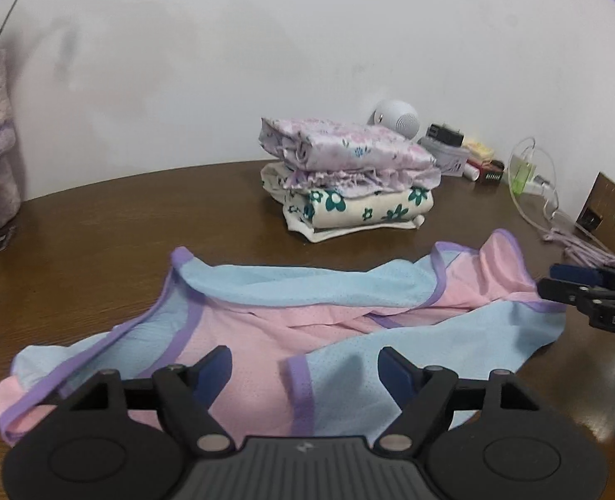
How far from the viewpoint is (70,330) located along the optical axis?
0.175m

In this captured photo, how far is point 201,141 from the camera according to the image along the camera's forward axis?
17.44 inches

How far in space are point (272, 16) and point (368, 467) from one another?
516mm

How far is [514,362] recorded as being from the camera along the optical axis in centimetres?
20.9

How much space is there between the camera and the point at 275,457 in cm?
5.1

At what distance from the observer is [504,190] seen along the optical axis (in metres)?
0.640

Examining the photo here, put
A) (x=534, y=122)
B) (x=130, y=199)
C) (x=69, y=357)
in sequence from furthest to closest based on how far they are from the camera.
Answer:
(x=534, y=122) → (x=130, y=199) → (x=69, y=357)

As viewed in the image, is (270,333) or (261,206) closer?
(270,333)

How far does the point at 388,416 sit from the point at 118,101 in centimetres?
48.6

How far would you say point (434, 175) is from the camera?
13.41 inches

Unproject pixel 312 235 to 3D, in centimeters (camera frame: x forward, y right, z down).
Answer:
(30.4, 0.5, -1.4)

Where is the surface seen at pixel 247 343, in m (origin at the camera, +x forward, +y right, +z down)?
(0.196, -0.040, 0.062)

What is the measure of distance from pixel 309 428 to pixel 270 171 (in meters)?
0.296

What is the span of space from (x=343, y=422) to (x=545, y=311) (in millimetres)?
250

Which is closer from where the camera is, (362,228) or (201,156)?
(362,228)

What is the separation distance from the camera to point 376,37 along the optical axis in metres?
0.450

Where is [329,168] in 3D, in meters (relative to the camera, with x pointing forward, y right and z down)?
(0.280, 0.021, -0.076)

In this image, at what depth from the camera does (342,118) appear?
0.524m

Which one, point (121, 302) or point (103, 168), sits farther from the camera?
point (103, 168)

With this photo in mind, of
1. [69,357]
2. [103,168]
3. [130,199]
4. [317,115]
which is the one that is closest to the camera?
[69,357]

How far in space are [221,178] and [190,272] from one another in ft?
0.740

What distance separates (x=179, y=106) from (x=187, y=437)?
0.455 m

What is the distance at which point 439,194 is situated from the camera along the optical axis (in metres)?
0.493
